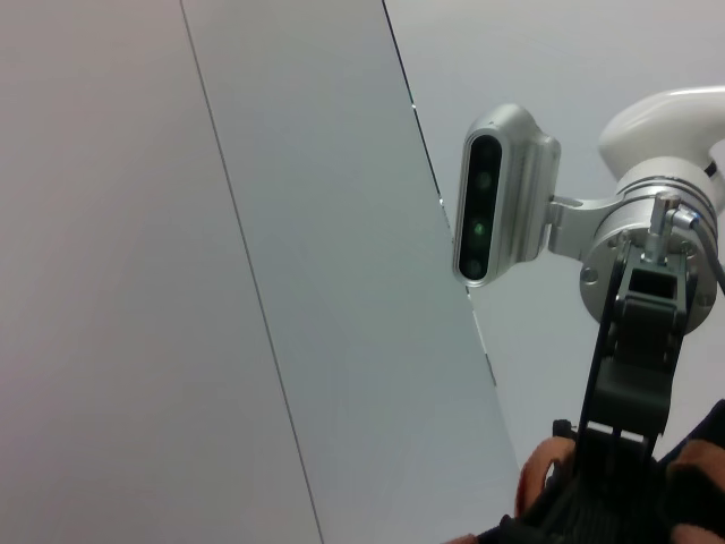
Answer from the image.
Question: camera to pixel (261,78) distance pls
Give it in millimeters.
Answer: 703 mm.

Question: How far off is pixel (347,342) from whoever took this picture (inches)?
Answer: I'd say 27.1 in.

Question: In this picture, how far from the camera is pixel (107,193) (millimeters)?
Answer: Roughly 508 mm from the viewpoint.

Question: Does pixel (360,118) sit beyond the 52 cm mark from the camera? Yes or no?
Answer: Yes.

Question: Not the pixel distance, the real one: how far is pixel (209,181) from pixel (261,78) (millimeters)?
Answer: Estimated: 162 mm.

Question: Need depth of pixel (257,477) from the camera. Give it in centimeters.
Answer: 54.1 cm or so.

